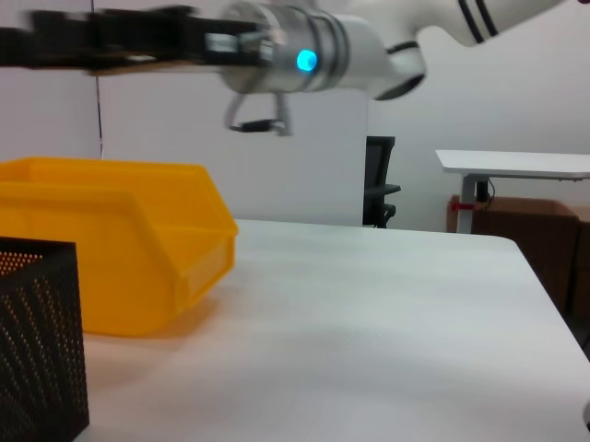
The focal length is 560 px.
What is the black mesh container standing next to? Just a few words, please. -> a yellow plastic bin
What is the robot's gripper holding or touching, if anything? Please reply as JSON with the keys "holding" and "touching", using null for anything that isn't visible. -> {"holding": null, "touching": null}
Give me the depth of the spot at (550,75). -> 254.2 centimetres
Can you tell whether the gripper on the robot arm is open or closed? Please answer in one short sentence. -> No, the gripper at the end of the arm is too blurry and cut off to tell.
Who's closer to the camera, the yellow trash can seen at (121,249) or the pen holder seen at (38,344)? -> The pen holder
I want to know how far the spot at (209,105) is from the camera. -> 82.7 centimetres
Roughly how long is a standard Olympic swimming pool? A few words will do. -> 50 metres
